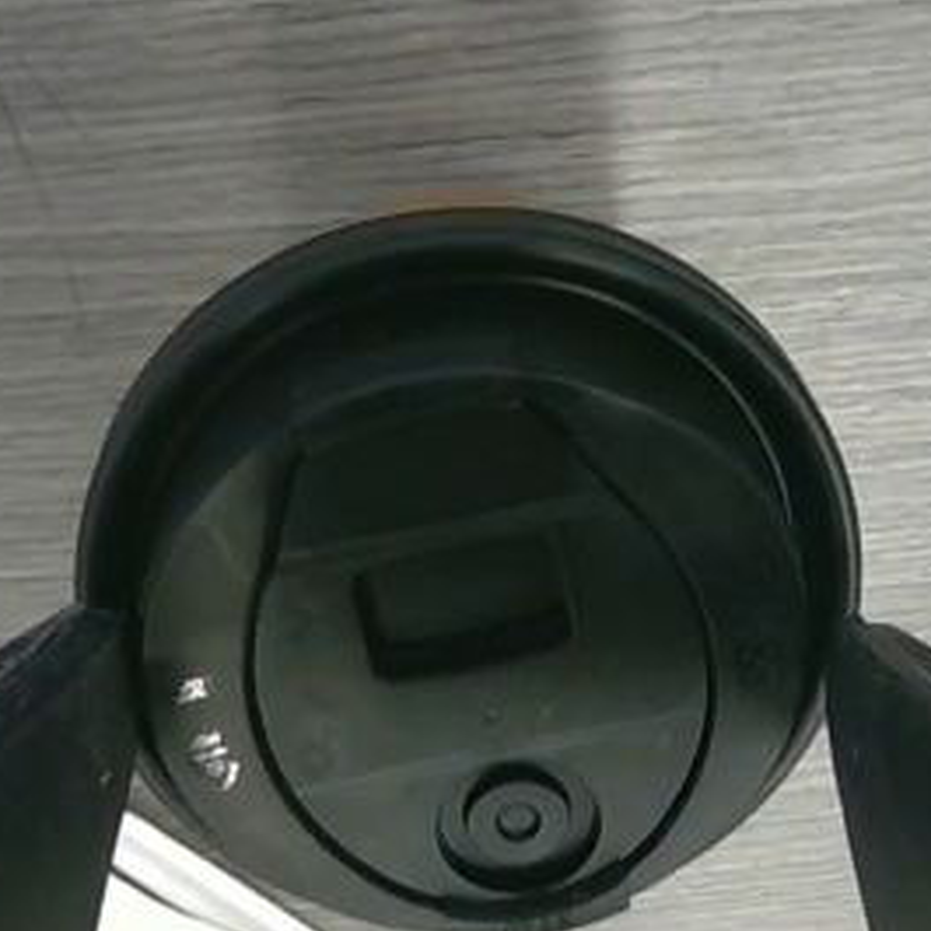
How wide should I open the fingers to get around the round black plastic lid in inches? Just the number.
3.1
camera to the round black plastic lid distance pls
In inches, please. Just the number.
5.4
